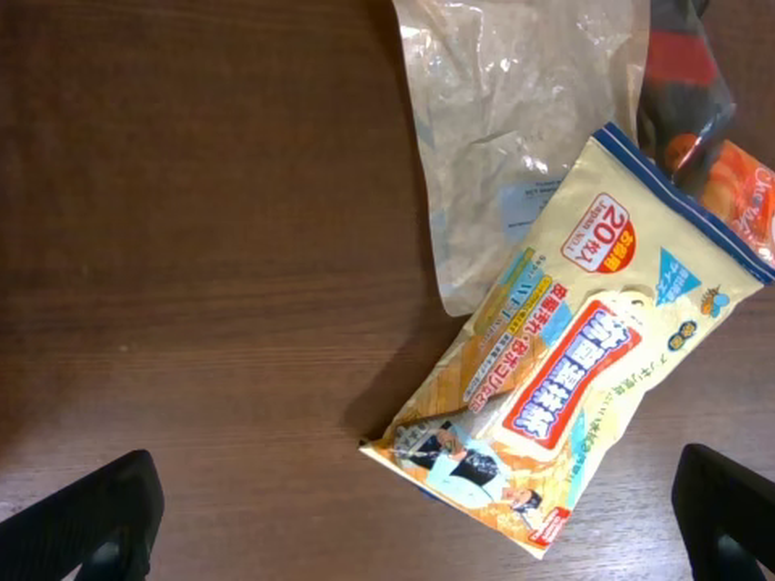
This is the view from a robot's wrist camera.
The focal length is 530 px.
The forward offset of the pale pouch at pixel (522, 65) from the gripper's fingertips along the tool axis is 0.241 metres.
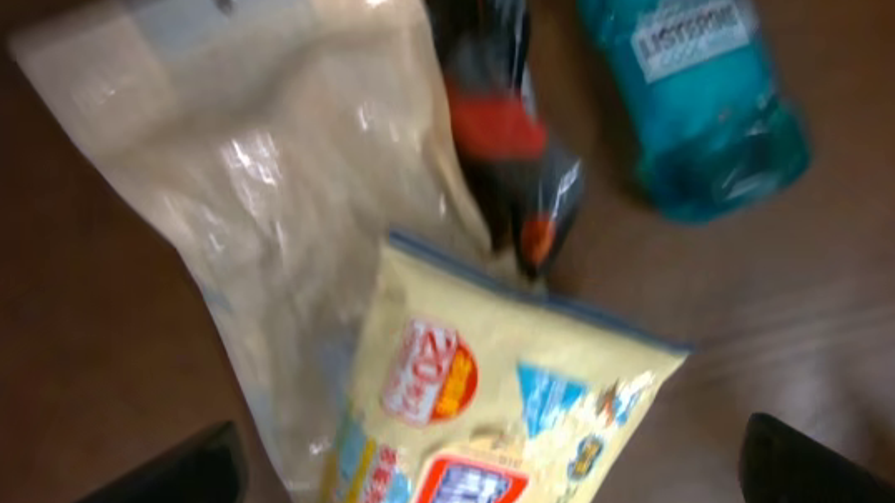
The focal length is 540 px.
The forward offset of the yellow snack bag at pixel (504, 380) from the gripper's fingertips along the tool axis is 0.095 metres.
